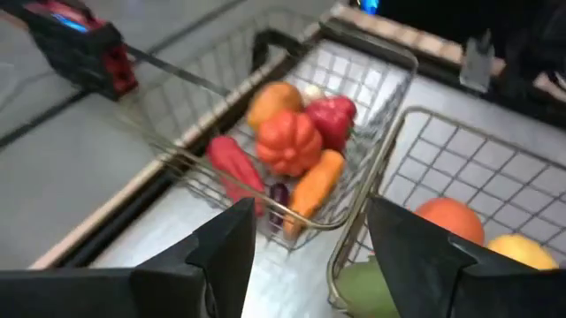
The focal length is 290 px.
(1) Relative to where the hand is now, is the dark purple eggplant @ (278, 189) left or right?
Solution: Left, no doubt.
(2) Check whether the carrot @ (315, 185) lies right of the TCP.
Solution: Yes.
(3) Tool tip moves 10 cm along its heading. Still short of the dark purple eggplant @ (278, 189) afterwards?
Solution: Yes.
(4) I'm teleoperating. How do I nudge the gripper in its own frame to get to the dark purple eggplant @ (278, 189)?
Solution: Shift 0.020 m left, 0.088 m down and 0.206 m forward.
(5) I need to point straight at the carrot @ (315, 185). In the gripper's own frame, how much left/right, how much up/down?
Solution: To center the carrot @ (315, 185) on the tool axis, the gripper moves 0.023 m right and 0.083 m down.
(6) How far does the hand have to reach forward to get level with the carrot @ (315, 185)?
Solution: Looks like 0.204 m.
